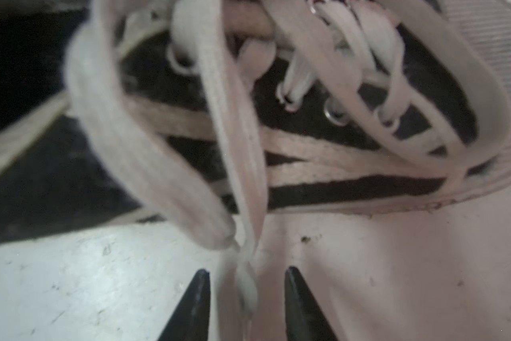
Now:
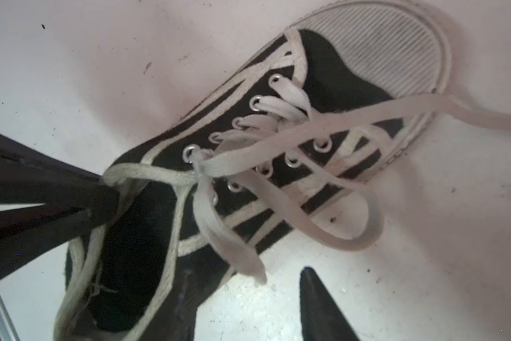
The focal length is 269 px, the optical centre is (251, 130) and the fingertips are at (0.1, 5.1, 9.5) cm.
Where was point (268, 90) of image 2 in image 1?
[341, 0]
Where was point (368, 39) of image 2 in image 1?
[493, 43]
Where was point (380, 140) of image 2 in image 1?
[456, 167]
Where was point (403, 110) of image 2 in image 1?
[496, 151]
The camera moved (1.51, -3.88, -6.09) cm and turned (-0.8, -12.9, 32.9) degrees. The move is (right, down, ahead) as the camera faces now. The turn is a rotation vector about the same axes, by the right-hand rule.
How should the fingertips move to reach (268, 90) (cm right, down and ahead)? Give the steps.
Match in image 1: (341, 0)
Lens distortion: small
Corrected for the turn = (341, 0) rotated by (0.8, 12.9, -32.9) degrees = (315, -62)
Shift in y = -62 − 90 = -152 px
Pixels from centre = -62 − 130 = -192 px
Depth = (focal length × move down − pixels from centre × move ahead) ÷ shift = (269 × (-3.88) − (-192) × (-6.09)) ÷ (-152) = (-1043.72 − 1169.28) ÷ (-152) = -2213 ÷ (-152) = 14.6 cm
Right of the camera ≈ 0.9 cm
Down from the camera ≈ -2.0 cm
Offset = (right, down, depth) − fingertips = (0.9, -2.0, 14.6) − (0.1, 5.1, 9.5) = (0.8, -7.1, 5.1) cm
If I closed now, would that point be between the fingertips? no
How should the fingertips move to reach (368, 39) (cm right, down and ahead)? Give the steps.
Match in image 1: (493, 43)
Lens distortion: small
Corrected for the turn = (493, 43) rotated by (0.8, 12.9, -32.9) degrees = (509, -150)
Shift in y = -150 − 39 = -189 px
Pixels from centre = -150 − 130 = -280 px
Depth = (focal length × move down − pixels from centre × move ahead) ÷ shift = (269 × (-3.88) − (-280) × (-6.09)) ÷ (-189) = (-1043.72 − 1705.2) ÷ (-189) = -2748.92 ÷ (-189) = 14.5 cm
Right of the camera ≈ 6.4 cm
Down from the camera ≈ -4.6 cm
Offset = (right, down, depth) − fingertips = (6.4, -4.6, 14.5) − (0.1, 5.1, 9.5) = (6.3, -9.7, 5.0) cm
If I closed now, would that point be between the fingertips? no
